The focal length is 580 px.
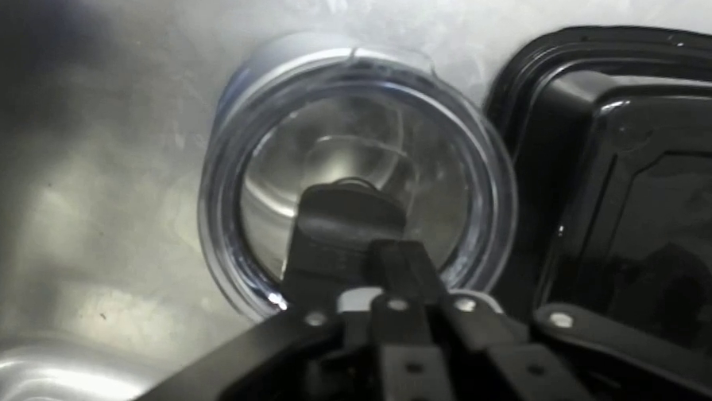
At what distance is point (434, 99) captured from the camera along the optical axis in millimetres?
185

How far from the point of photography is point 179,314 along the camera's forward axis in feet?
0.961

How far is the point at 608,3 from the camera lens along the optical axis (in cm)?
27.0

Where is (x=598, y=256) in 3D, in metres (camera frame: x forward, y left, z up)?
(0.259, -0.102, -0.024)

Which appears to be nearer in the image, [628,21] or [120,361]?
[628,21]

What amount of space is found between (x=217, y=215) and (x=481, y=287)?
92 mm

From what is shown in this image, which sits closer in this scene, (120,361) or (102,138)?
(102,138)

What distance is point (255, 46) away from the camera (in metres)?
0.253

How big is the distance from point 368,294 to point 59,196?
0.595ft

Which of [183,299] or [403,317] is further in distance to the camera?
[183,299]

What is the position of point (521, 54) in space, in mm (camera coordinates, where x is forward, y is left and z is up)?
(272, -73, 65)

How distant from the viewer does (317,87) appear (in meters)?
0.180

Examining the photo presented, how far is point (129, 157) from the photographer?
0.261 metres

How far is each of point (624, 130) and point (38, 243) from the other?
0.259 metres

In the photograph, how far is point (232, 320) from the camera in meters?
0.298

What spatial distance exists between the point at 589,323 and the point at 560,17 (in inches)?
7.27

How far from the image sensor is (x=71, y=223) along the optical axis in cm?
26.4

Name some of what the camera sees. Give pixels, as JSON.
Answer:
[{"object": "clear round lid", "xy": [415, 158]}]
